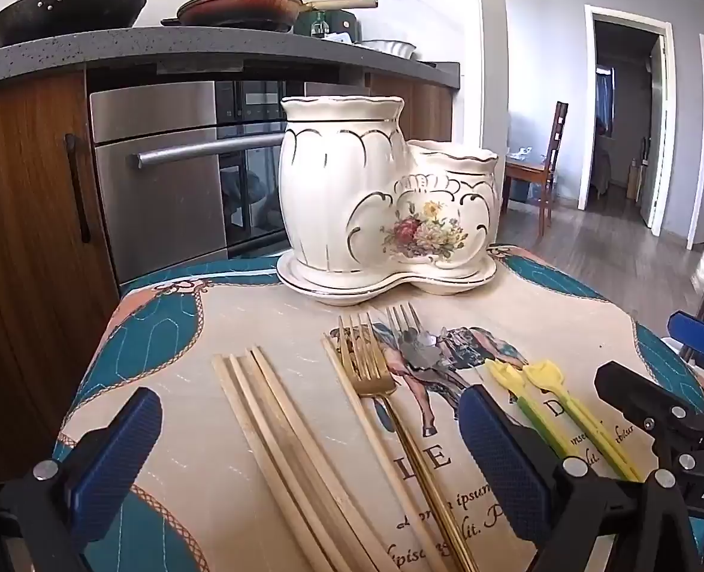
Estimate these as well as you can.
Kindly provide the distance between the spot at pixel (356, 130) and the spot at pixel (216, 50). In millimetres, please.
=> Approximately 393 mm
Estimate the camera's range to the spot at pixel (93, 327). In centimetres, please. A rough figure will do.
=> Approximately 45 cm
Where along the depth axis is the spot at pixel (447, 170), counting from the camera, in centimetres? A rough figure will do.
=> Approximately 25 cm
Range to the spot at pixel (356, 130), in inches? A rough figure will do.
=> Approximately 8 in
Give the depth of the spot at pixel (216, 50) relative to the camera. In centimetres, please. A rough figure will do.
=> Approximately 44 cm
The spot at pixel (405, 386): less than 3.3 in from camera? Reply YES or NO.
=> NO
